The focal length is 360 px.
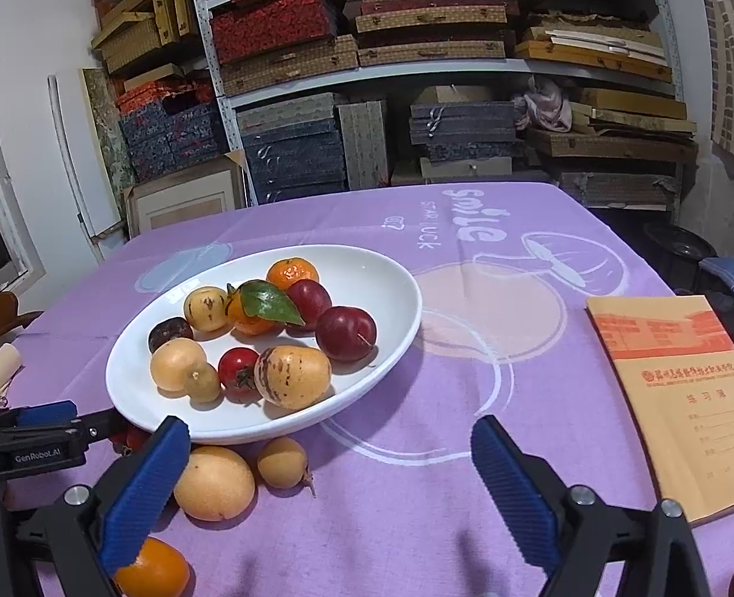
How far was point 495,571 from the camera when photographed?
0.126 metres

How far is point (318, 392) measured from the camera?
20.0 cm

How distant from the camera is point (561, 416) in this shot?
198 millimetres

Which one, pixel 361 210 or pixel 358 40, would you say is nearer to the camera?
pixel 361 210

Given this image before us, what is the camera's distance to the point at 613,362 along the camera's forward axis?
226mm

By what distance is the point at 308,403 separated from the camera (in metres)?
0.201

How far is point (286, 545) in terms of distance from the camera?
0.491 ft

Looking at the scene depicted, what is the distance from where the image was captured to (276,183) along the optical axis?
1416 millimetres

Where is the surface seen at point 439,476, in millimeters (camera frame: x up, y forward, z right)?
(-96, 179, 42)

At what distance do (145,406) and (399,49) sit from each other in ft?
4.371

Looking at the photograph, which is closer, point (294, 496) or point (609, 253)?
point (294, 496)

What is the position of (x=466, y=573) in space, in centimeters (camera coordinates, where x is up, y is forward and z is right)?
(-12.6, 12.8, 5.1)

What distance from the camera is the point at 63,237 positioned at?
112.3cm

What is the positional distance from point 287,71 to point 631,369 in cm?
138.0

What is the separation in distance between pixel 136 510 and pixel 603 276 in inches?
16.39

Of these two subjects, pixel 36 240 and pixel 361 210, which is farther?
pixel 36 240

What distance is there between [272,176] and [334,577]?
1465mm

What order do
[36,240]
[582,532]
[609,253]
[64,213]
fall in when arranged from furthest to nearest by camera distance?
[64,213] > [36,240] > [609,253] > [582,532]

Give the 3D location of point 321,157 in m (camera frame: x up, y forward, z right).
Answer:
(0.559, 1.348, -0.171)

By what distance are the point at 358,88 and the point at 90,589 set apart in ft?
5.049

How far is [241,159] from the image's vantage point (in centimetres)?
129.8

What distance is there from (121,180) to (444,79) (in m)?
1.543

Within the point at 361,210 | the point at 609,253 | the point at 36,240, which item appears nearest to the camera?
the point at 609,253
